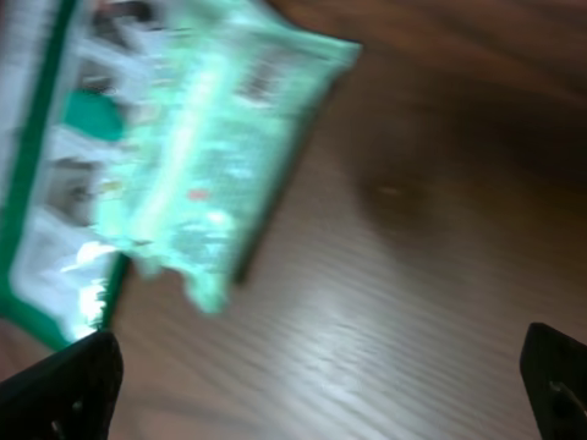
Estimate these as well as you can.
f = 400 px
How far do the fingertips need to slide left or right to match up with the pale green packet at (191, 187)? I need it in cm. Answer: 5.4 left
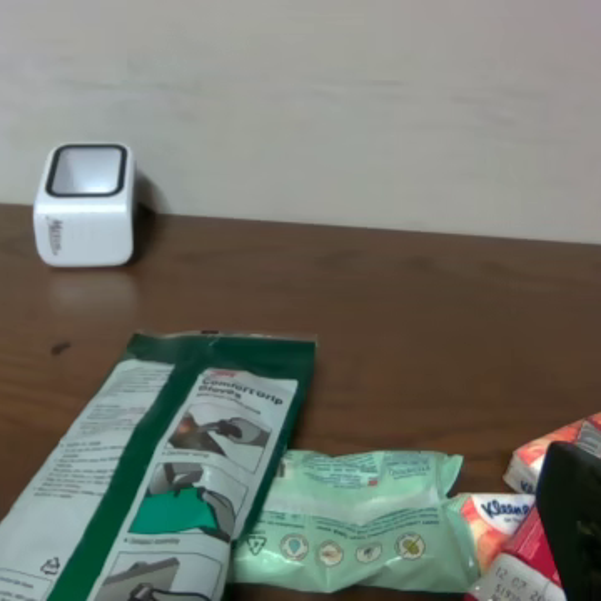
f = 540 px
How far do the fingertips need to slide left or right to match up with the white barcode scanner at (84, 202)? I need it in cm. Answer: 15.8 left
